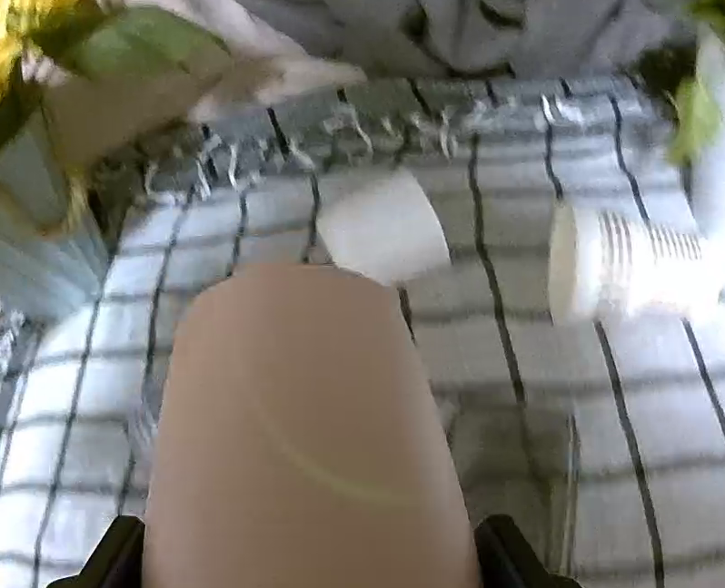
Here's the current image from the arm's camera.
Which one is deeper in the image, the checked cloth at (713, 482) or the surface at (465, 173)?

That's the surface at (465, 173).

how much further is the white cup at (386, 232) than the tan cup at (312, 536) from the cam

by 9.9 inches

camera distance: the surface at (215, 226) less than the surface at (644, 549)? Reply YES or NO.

NO

